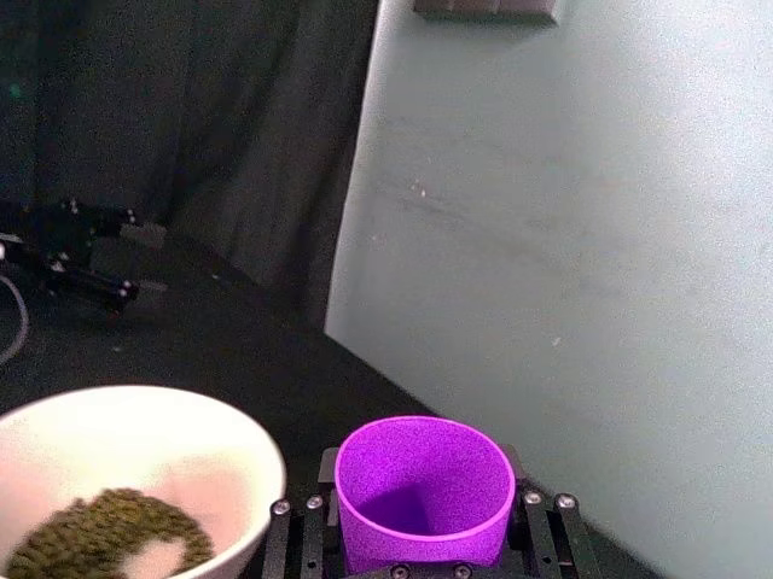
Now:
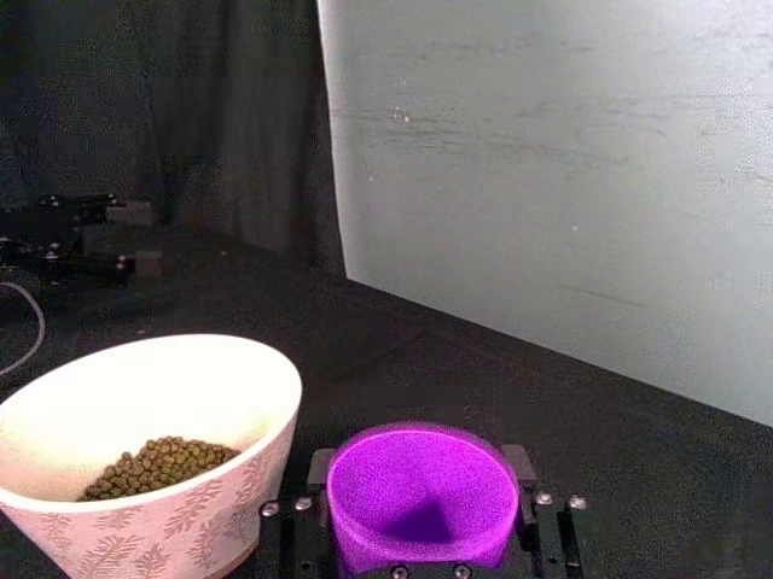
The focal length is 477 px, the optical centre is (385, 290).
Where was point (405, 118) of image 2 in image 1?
[422, 192]
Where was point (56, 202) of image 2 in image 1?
[76, 208]
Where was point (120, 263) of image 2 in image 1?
[123, 289]
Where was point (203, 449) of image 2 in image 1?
[160, 511]
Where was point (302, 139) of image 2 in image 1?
[320, 183]
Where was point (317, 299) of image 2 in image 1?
[299, 354]
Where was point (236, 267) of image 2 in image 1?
[225, 296]
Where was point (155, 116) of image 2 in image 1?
[185, 125]
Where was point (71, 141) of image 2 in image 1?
[96, 128]
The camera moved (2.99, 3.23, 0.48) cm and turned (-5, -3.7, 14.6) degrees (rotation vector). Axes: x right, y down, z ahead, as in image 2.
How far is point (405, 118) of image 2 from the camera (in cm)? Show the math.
In image 1: (422, 192)
Lens distortion: small
Corrected for the turn = (422, 192) rotated by (5, 3.7, -14.6) degrees = (422, 137)
Shift in y = 137 - 118 = 19 px
Pixels from centre = 137 - 290 = -153 px
Depth = (focal length · move down - pixels from centre · move ahead) / shift = (477 · 3.23 - (-153) · 0.48) / 19 = (1540.71 - (-73.44)) / 19 = 1614.15 / 19 = 85.0 cm
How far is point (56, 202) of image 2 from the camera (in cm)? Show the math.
In image 1: (76, 208)
Lens distortion: small
Corrected for the turn = (76, 208) rotated by (5, 3.7, -14.6) degrees = (99, 244)
Shift in x = 99 - 56 = 43 px
Pixels from centre = 99 - 385 = -286 px
Depth = (focal length · move right - pixels from centre · move ahead) / shift = (477 · 2.99 - (-286) · 0.48) / 43 = (1426.23 - (-137.28)) / 43 = 1563.51 / 43 = 36.4 cm
